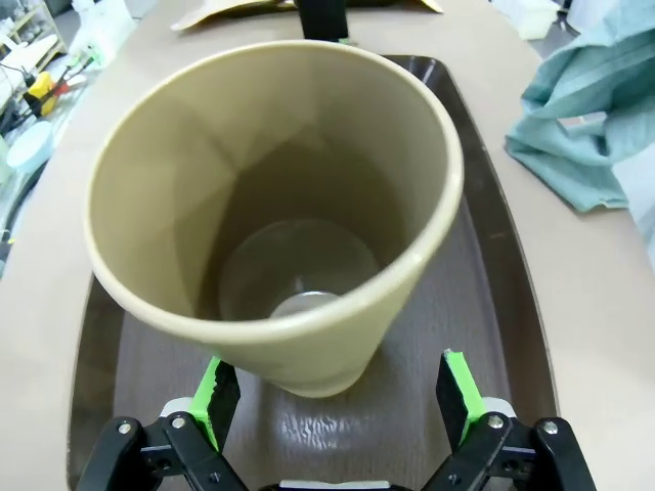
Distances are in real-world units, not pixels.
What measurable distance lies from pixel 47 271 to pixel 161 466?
26.9cm

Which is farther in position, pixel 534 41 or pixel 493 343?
pixel 534 41

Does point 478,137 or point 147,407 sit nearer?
point 147,407

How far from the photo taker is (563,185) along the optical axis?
0.259 metres

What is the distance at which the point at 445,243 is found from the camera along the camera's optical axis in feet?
0.805

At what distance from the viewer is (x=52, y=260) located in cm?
26.6

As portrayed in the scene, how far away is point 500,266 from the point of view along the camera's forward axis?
0.221 metres

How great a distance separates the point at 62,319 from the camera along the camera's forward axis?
0.781 ft

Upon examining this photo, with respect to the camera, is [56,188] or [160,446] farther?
[56,188]

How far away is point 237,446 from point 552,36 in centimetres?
301.5

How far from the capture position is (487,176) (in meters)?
0.243

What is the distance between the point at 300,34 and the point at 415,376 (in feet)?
1.345

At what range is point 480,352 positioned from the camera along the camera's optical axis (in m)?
0.208

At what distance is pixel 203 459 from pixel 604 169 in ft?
1.203

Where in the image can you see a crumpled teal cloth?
[583, 123]

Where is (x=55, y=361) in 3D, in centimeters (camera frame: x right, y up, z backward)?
(-20.9, -8.0, -22.1)

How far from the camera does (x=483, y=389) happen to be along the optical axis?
197 mm

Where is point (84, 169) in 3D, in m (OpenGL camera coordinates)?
(-0.252, 0.090, -0.317)
